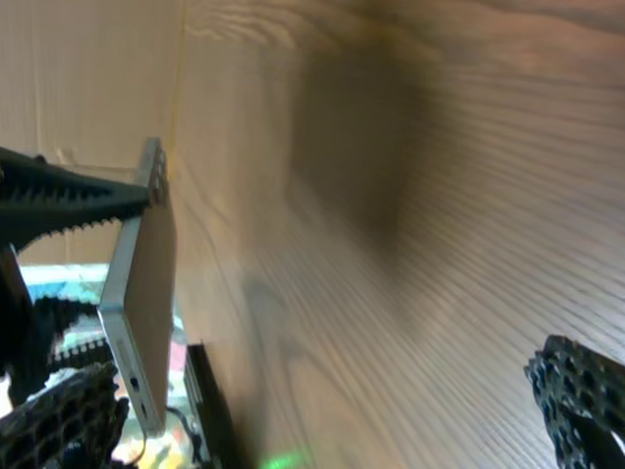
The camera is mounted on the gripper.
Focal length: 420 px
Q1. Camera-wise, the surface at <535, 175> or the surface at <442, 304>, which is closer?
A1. The surface at <535, 175>

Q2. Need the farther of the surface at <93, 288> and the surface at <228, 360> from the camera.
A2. The surface at <93, 288>

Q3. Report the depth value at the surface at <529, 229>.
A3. About 140 millimetres

